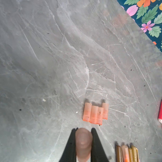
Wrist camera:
| distance from camera to the translucent pinkish cap at pixel (83, 141) (inches) | 2.9 |
| the spot at (134, 113) z distance from camera (inches) | 11.4 |
| the spot at (99, 121) depth estimate (inches) | 7.9 |
